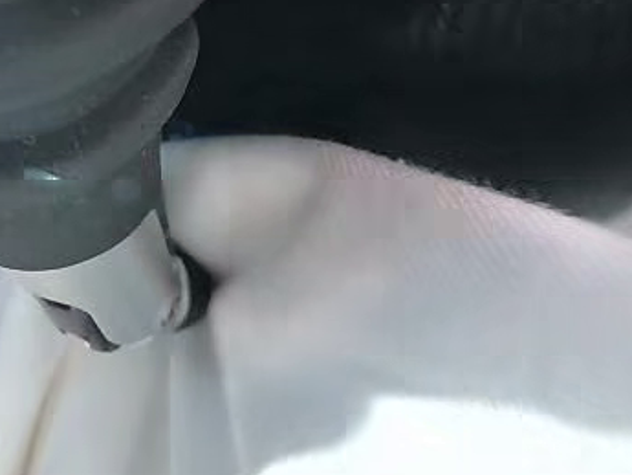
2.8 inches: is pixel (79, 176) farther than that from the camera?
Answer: no
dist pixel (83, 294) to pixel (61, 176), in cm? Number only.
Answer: 2.0
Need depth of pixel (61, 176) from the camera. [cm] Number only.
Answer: 4.9
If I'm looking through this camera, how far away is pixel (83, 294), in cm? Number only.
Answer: 6.4
